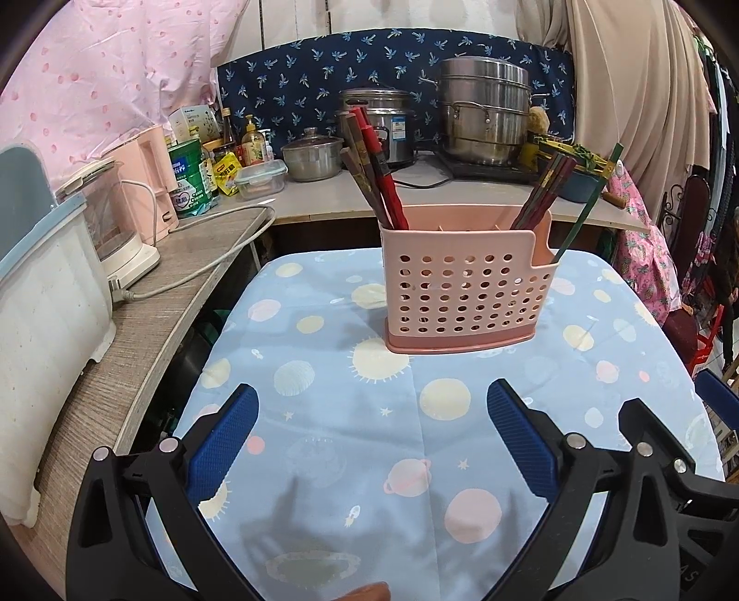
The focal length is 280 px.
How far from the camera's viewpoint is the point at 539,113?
26.07 inches

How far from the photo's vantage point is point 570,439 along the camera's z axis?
6.1 centimetres

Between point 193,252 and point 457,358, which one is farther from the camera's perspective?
point 193,252

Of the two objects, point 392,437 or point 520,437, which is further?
point 392,437

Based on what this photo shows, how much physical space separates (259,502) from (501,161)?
89.3 centimetres

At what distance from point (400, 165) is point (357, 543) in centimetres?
89.2

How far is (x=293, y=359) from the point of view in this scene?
0.312 meters

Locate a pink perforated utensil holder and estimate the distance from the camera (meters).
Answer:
(464, 287), 0.257 meters

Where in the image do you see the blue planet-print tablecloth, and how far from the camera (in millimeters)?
(369, 444), 229 millimeters

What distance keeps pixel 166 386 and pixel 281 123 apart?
40.60 inches

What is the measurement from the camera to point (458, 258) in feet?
0.767

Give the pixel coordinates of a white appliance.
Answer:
[41,333]

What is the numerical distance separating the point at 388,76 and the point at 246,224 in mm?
807

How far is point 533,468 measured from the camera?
0.065 metres

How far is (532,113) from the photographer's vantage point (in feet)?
2.200

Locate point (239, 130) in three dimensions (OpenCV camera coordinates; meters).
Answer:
(-0.541, -0.699, 0.936)

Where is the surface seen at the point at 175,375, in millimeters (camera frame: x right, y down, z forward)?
(-355, 138, 414)

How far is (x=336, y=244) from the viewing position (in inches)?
26.55

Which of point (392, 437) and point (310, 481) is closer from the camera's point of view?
point (310, 481)

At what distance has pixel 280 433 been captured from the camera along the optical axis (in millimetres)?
239
